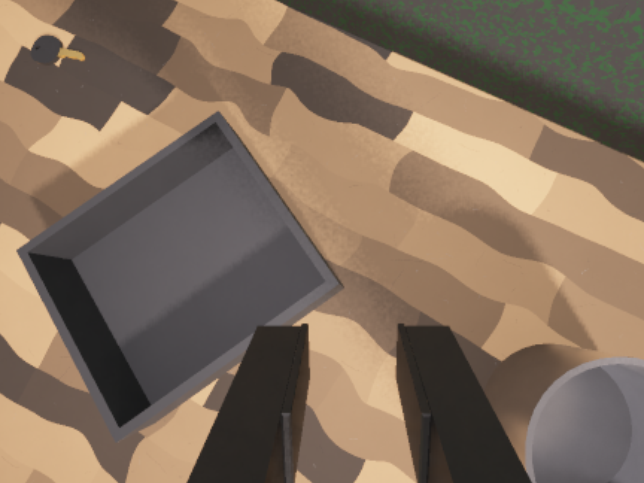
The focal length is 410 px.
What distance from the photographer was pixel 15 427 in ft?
0.957

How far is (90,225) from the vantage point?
28.2cm

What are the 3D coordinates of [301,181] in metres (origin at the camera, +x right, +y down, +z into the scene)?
(-0.014, -0.043, 0.294)

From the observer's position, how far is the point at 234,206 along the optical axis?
0.294 m

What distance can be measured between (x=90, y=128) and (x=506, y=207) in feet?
1.029

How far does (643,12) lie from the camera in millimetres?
480

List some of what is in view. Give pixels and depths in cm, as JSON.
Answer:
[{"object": "key", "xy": [51, 51], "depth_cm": 33.7}, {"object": "mug", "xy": [610, 436], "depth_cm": 23.7}, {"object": "tray", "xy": [175, 275], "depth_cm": 29.1}]

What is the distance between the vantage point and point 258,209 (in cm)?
29.1

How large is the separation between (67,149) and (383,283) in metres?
0.261

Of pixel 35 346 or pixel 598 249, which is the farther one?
pixel 35 346

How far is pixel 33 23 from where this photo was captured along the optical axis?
34.8 centimetres

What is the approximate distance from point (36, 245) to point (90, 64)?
15.8cm

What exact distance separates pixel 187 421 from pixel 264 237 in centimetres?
13.1

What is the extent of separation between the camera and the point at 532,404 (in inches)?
7.18

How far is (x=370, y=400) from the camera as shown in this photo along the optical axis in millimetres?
263

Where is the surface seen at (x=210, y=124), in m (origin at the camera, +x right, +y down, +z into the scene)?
(-0.071, -0.075, 0.265)
